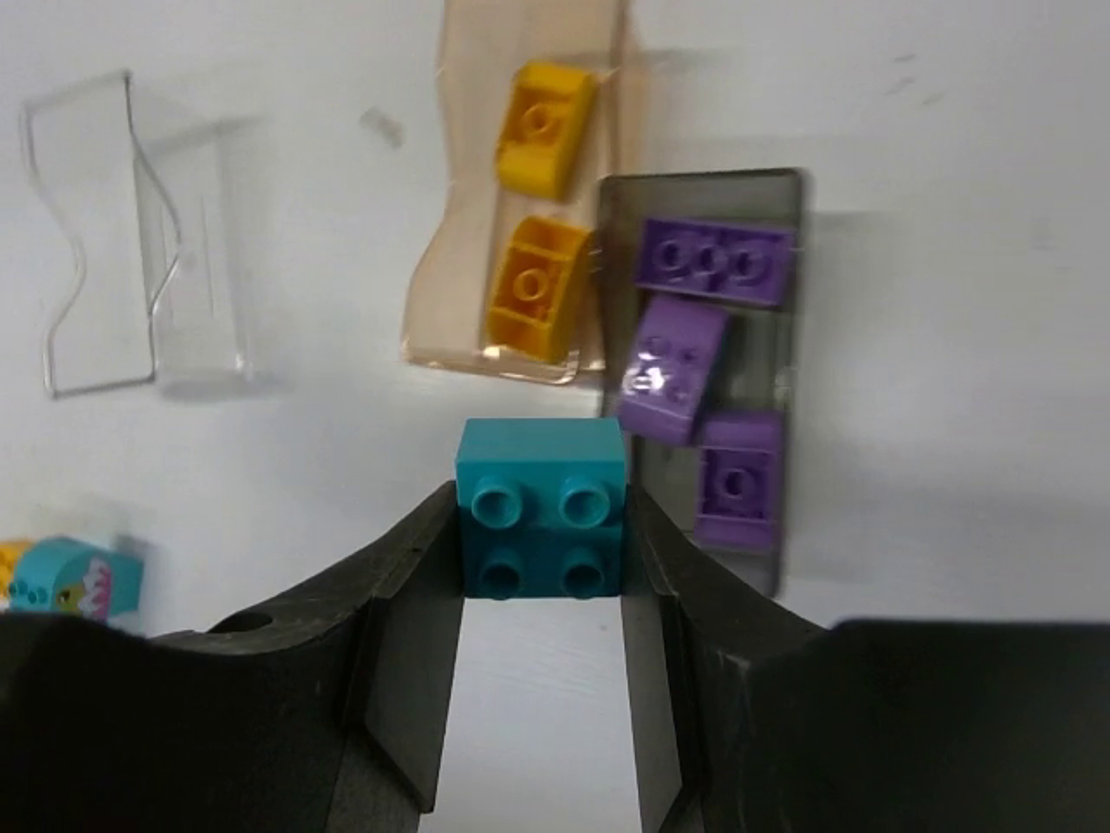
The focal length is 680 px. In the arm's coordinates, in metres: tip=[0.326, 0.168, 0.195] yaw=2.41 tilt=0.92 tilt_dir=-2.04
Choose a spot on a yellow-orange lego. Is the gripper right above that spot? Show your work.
Yellow-orange lego: pixel (552, 94)
Going straight down, the gripper lands at: (543, 499)
Offset right in the image ~ -0.058 m
Offset up in the image ~ 0.167 m
Image right, in the arm's axes = (cos(yaw), sin(yaw)) = (cos(2.41), sin(2.41)) = (-0.744, 0.668)
Image up, in the arm's axes = (-sin(yaw), cos(yaw)) = (-0.668, -0.744)
Move = offset right * image right + offset up * image up = -0.058 * (-0.744, 0.668) + 0.167 * (-0.668, -0.744) = (-0.068, -0.163) m
Target = tip + move = (0.326, 0.168) + (-0.068, -0.163) = (0.258, 0.005) m
Distance to move = sqrt((-0.068)**2 + (-0.163)**2) = 0.177 m
Lined up (within 0.02 m)? 0.177 >= 0.02, so no
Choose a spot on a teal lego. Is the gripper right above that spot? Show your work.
Teal lego: pixel (541, 481)
Going straight down, the gripper lands at: (543, 499)
Offset right in the image ~ 0.007 m
Offset up in the image ~ 0.005 m
Image right, in the arm's axes = (cos(yaw), sin(yaw)) = (cos(2.41), sin(2.41)) = (-0.744, 0.668)
Image up, in the arm's axes = (-sin(yaw), cos(yaw)) = (-0.668, -0.744)
Move = offset right * image right + offset up * image up = 0.007 * (-0.744, 0.668) + 0.005 * (-0.668, -0.744) = (-0.009, 0.001) m
Target = tip + move = (0.326, 0.168) + (-0.009, 0.001) = (0.317, 0.169) m
Distance to move = sqrt((-0.009)**2 + 0.001**2) = 0.009 m
Lined up (within 0.02 m)? 0.009 < 0.02, so yes
